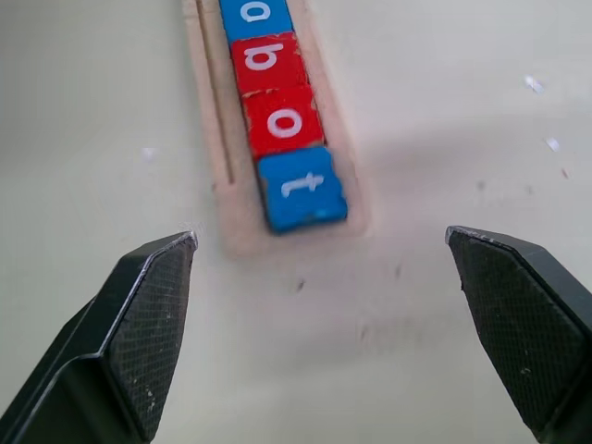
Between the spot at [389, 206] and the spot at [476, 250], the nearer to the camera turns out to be the spot at [476, 250].
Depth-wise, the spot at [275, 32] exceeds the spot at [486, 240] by 91 millimetres.
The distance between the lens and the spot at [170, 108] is 170 millimetres.
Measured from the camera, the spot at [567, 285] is 65 millimetres away.
